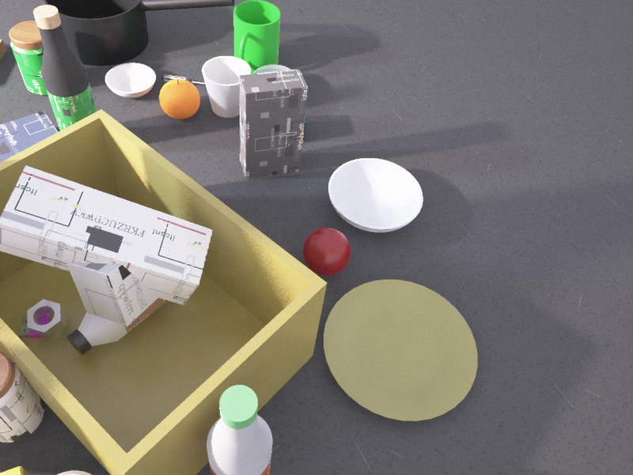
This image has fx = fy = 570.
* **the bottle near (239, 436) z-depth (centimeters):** 47
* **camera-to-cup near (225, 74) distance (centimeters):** 100
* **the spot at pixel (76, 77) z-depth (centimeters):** 81
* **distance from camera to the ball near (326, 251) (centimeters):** 77
